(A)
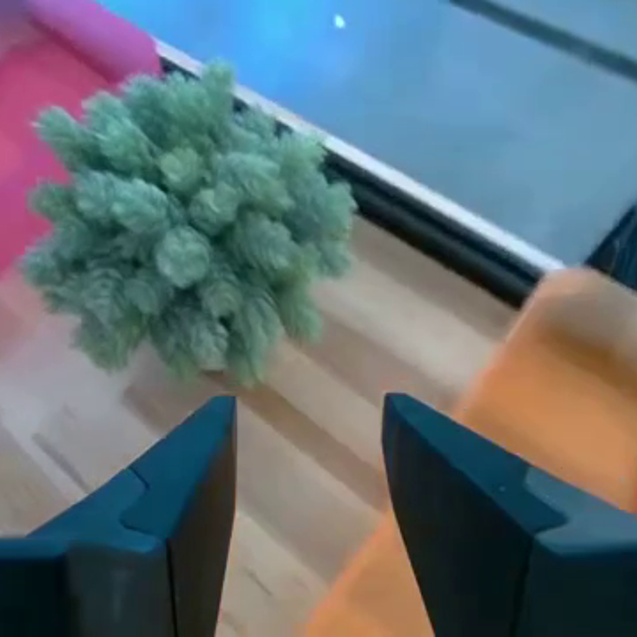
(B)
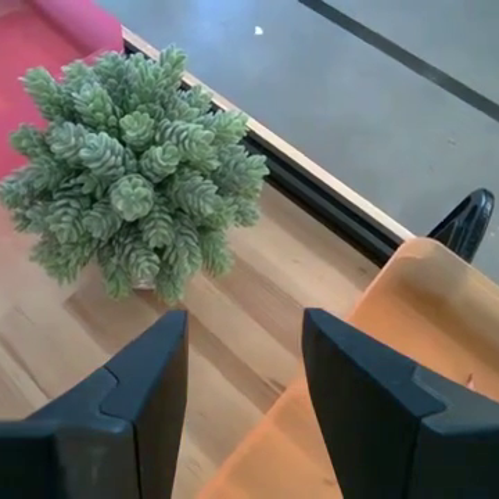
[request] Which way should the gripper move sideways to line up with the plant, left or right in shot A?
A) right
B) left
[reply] B
